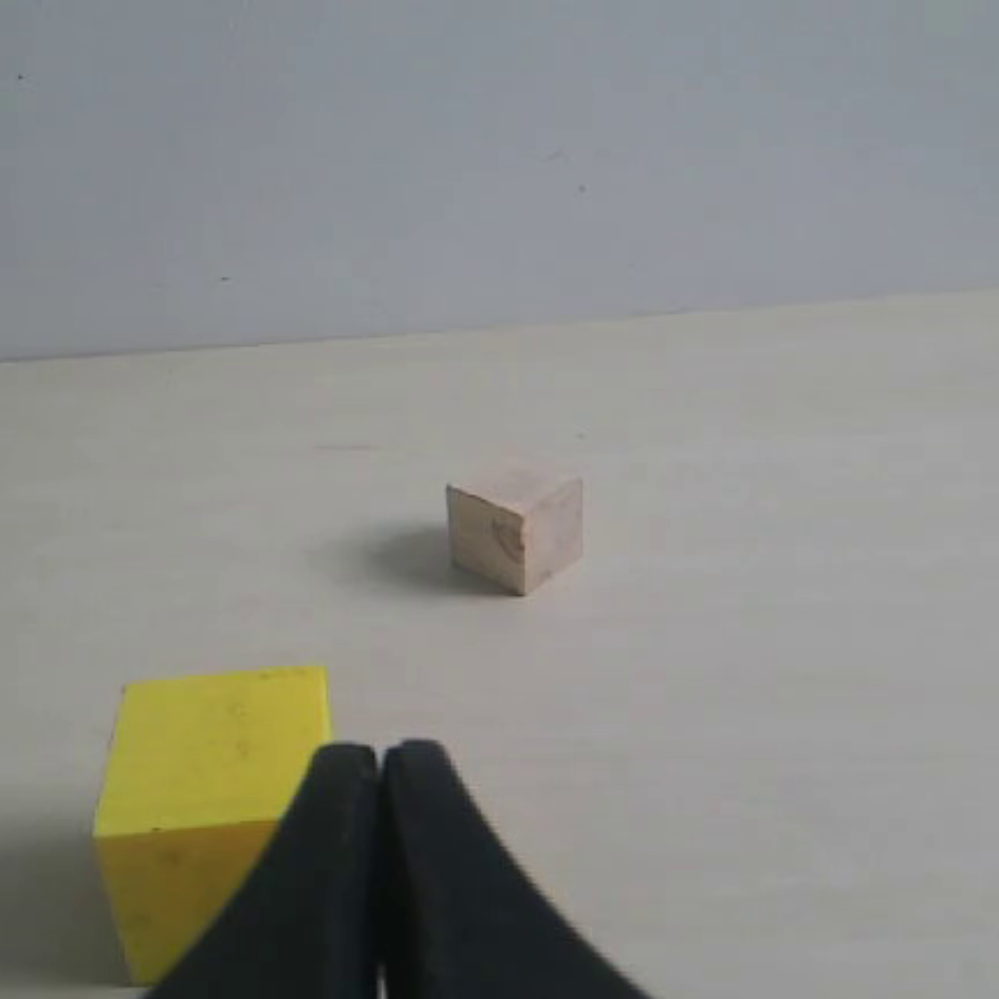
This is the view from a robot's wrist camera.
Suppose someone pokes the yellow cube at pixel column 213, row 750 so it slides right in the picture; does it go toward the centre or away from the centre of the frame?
Toward the centre.

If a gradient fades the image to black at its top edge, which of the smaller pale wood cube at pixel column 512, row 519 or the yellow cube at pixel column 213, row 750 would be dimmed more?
The smaller pale wood cube.

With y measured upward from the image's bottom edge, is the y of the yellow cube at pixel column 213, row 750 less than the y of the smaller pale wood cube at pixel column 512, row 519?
Yes.

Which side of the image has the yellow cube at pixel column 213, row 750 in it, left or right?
Left.

